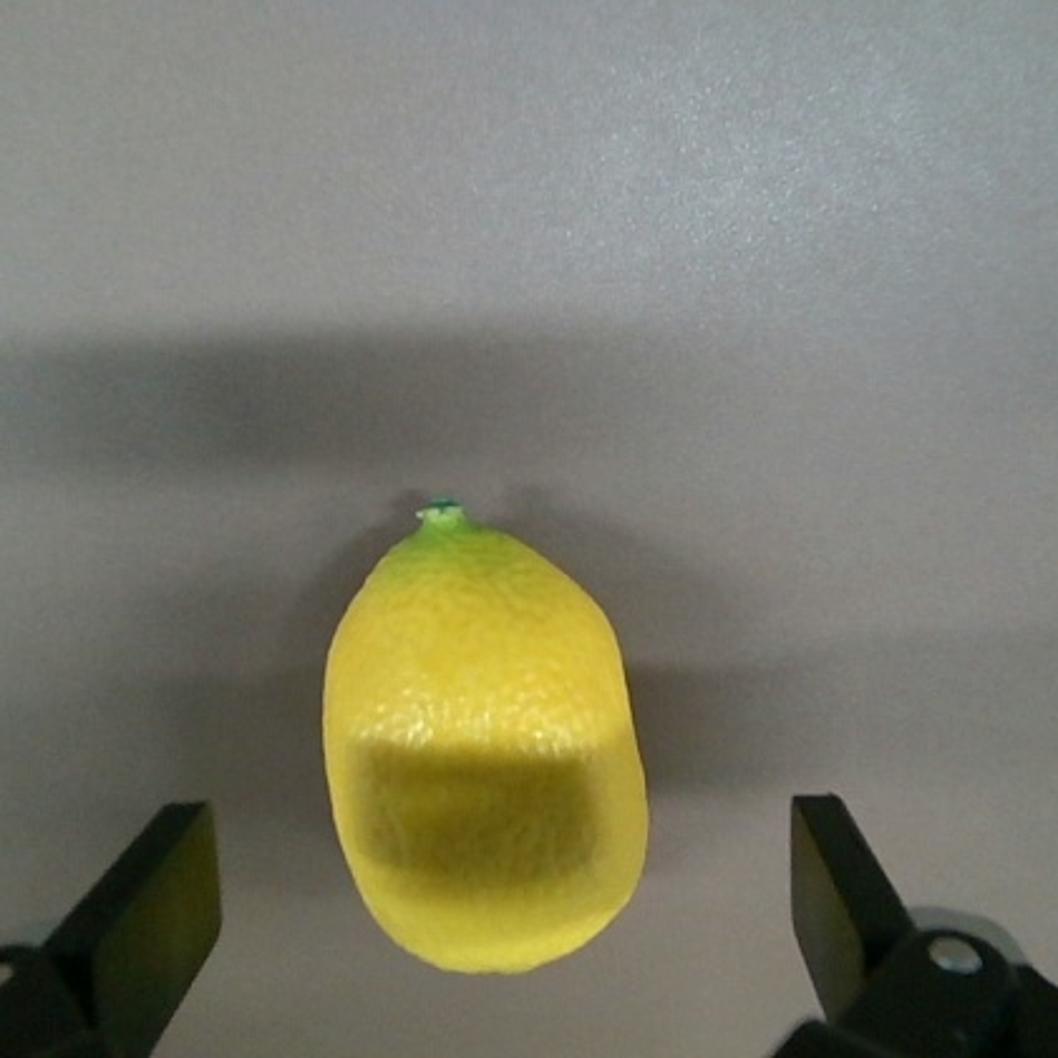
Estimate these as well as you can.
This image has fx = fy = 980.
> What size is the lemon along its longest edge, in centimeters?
approximately 8.9cm
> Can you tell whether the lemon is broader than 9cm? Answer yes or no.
no
